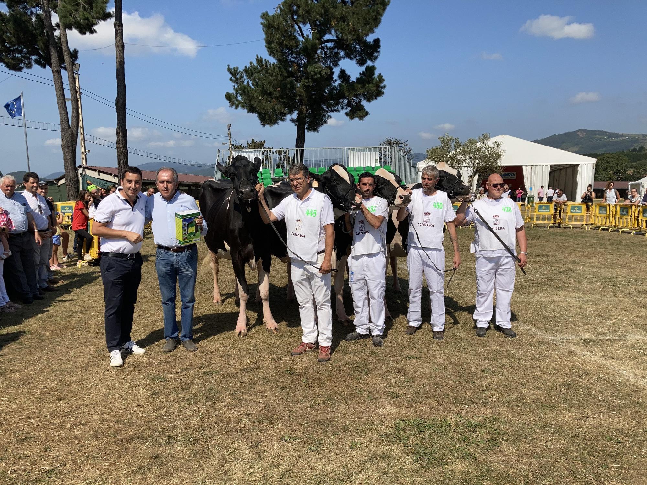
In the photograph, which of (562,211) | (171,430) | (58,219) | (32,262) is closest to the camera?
(171,430)

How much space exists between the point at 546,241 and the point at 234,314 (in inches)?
484

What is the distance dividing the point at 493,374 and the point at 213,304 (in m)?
4.75

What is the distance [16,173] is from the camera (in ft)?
214

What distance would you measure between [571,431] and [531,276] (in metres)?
6.19

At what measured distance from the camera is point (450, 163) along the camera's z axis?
140ft

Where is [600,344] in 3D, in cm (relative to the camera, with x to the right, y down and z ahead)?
(339, 125, 523)

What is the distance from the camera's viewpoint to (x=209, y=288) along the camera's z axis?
8508 millimetres

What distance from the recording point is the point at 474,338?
219 inches

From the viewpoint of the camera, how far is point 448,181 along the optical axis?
599 centimetres

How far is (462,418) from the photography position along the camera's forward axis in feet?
12.0

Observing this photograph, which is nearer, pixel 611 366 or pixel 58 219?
pixel 611 366

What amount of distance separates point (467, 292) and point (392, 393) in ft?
14.5

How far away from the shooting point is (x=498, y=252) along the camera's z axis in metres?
5.46

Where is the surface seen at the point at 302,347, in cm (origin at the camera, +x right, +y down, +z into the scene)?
(-24, 125, 510)

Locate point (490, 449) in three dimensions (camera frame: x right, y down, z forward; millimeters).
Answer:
(1257, 1556, 3215)

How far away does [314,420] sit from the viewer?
12.0 feet

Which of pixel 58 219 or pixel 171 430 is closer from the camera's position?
pixel 171 430

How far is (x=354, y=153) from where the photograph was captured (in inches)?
746

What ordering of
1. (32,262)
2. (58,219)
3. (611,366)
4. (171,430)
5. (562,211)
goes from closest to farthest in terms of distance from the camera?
(171,430), (611,366), (32,262), (58,219), (562,211)

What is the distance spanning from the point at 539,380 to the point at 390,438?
1915 mm

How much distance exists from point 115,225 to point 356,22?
19.5m
